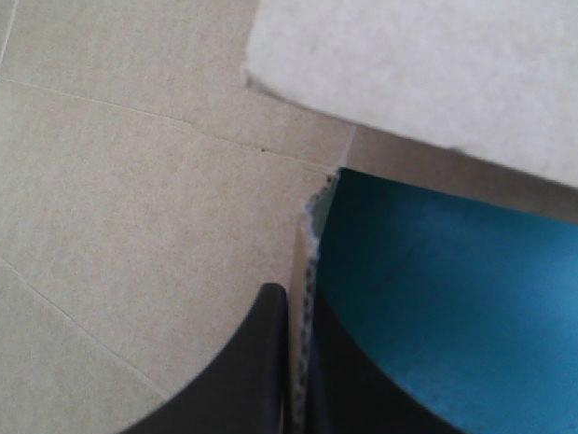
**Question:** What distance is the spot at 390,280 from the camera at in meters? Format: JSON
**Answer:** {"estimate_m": 0.193}

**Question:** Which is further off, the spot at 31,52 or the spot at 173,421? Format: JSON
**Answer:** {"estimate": "spot at 31,52"}

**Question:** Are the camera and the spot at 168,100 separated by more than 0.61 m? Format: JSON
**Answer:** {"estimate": false}

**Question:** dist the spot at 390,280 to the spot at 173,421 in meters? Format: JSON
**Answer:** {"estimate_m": 0.142}

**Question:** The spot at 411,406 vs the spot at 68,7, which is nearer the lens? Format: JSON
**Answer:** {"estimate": "spot at 411,406"}

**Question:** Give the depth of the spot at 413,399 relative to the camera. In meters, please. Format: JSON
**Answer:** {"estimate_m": 0.073}

